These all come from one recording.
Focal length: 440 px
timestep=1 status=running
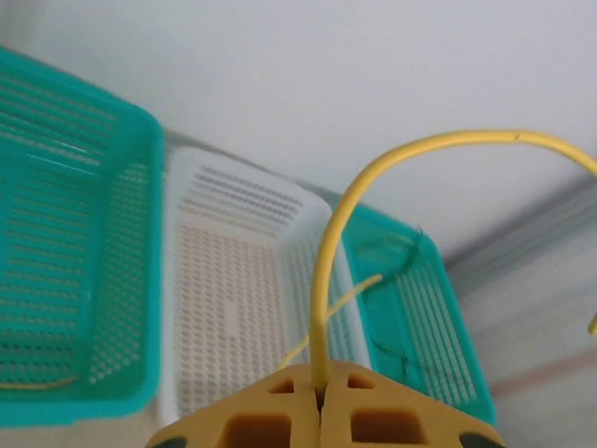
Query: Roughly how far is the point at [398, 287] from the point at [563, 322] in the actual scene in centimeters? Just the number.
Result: 32.4
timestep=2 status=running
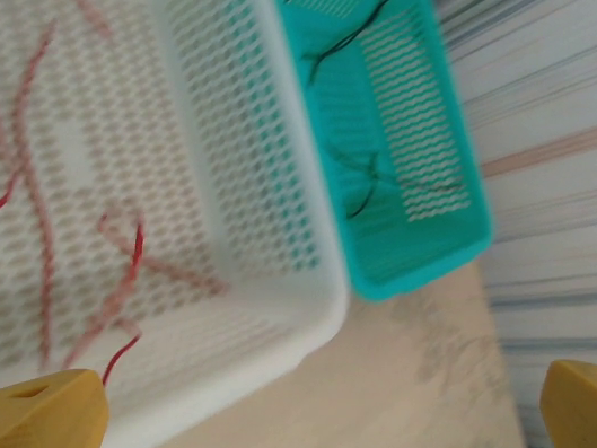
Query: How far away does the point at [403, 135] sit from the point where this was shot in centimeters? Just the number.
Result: 54.7
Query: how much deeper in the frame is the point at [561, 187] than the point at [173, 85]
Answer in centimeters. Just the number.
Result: 26.6
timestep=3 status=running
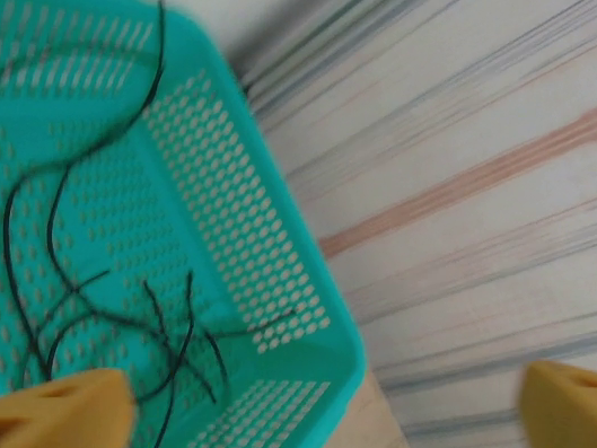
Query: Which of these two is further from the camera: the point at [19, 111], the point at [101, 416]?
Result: point at [19, 111]
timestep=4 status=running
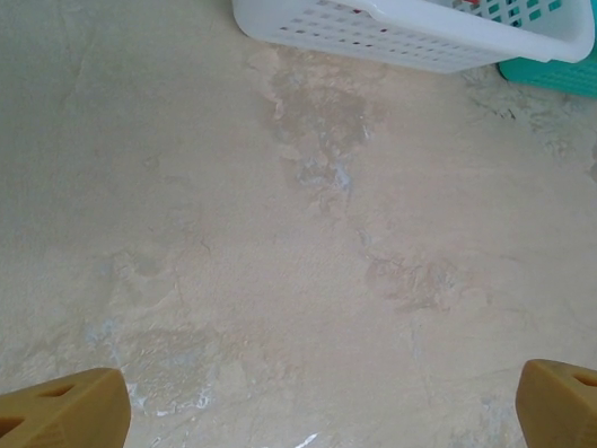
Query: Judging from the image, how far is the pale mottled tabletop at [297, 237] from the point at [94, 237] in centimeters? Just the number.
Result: 11.5
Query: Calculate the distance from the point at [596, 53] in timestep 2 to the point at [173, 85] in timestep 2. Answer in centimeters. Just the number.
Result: 57.2
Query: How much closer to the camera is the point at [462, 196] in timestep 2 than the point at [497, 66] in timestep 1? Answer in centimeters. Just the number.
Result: 10.7
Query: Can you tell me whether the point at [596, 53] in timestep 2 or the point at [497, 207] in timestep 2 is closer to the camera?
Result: point at [596, 53] in timestep 2
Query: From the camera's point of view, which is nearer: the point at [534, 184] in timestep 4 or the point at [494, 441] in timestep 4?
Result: point at [494, 441] in timestep 4
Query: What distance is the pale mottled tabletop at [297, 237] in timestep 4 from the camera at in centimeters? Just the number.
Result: 27.7
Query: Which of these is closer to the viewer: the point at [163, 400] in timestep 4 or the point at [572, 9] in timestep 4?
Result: point at [163, 400] in timestep 4
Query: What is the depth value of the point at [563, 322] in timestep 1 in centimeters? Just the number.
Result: 82.1
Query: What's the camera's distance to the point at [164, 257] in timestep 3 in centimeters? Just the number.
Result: 38.9
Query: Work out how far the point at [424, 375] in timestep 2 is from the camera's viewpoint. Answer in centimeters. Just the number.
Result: 53.7
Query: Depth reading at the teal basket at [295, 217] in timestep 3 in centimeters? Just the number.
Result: 38.4
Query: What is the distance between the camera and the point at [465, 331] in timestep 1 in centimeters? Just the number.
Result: 73.2
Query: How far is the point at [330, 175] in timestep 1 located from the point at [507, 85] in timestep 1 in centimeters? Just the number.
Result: 31.5
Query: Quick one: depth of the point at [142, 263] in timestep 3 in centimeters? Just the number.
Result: 37.1
